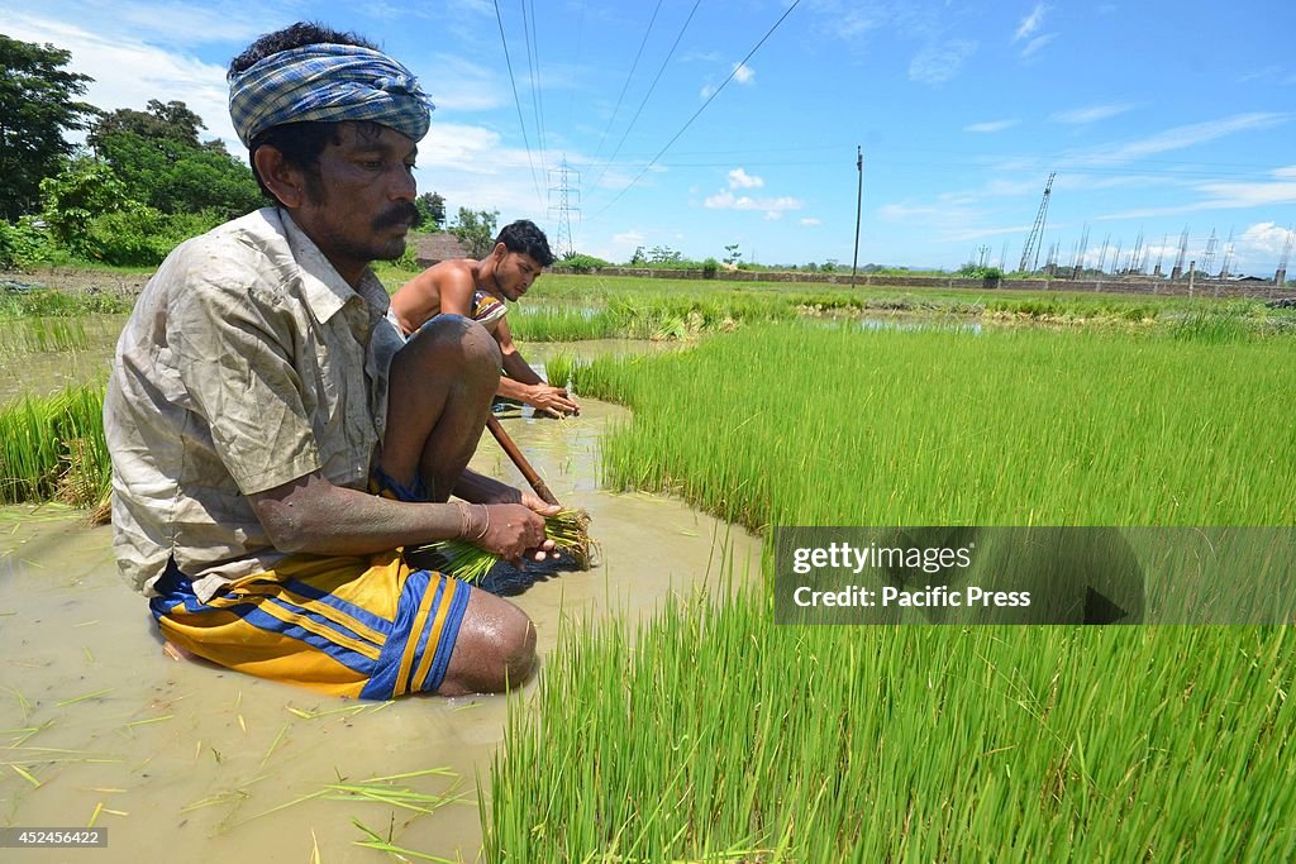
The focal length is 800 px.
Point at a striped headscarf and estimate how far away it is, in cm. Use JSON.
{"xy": [328, 91], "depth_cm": 83.2}
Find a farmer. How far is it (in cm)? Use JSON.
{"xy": [311, 413], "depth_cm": 86.8}
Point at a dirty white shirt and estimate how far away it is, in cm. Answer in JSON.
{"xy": [239, 397], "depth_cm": 78.6}
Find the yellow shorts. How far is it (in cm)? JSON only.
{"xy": [323, 625], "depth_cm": 86.7}
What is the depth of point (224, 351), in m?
0.781
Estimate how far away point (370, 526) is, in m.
0.873
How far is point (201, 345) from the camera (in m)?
0.779
